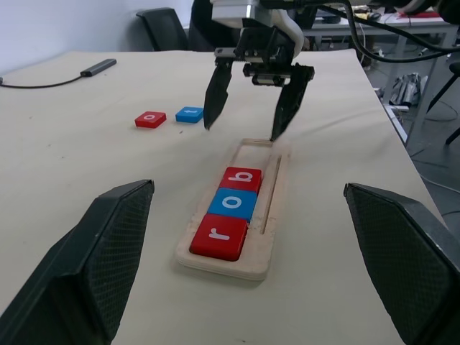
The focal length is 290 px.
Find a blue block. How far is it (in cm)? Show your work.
Pixel: (231, 203)
Edge pixels: (213, 198), (254, 207)
Apparent size = sqrt((254 - 213)^2 + (207 - 198)^2) = 42 px
Real size ≈ 3.2 cm
Depth = focal length * real size / apparent size = 290 * 3.2 / 42 = 22.1 cm
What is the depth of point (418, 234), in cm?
6.6
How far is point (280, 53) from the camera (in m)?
0.26
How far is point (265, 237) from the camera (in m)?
0.19
